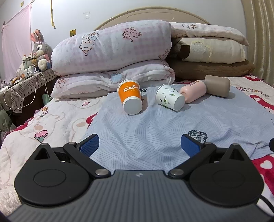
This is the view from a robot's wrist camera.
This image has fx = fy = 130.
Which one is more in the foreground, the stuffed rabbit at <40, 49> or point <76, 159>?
Point <76, 159>
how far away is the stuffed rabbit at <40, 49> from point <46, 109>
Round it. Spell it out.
Thirty-six inches
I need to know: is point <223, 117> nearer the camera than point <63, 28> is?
Yes
